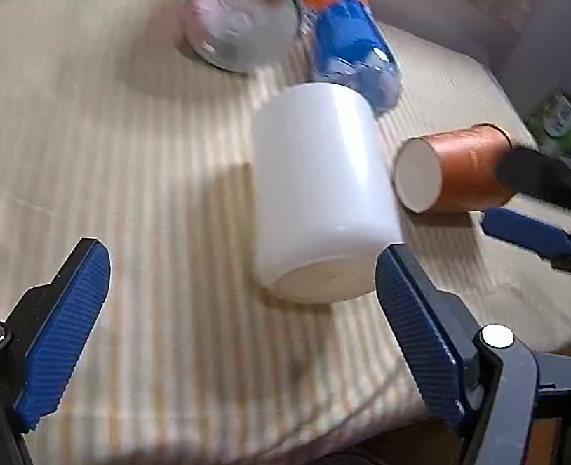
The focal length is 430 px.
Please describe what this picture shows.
A gripper with blue-padded fingers is positioned over a striped, light brown surface holding a white cylindrical object and several other small containers.
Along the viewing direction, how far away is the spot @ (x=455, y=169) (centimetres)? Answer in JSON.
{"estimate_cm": 28.2}
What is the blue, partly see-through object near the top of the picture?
A small blue bottle
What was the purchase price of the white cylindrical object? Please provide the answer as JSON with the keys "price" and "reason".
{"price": null, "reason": "The purchase price cannot be determined from the photo."}
